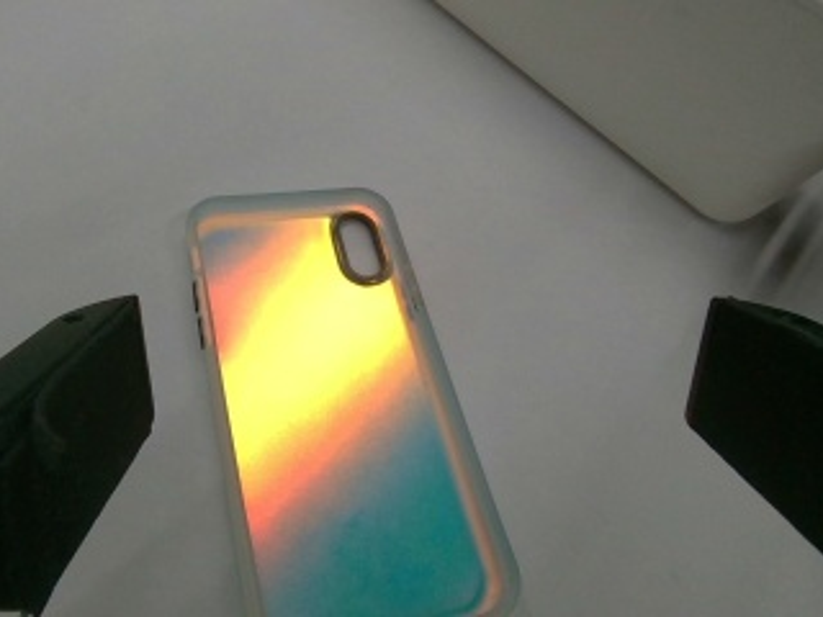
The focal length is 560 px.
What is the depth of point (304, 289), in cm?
19.4
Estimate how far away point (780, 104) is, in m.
0.217
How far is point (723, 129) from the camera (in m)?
0.236
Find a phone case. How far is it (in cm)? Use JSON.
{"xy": [369, 533], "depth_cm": 15.9}
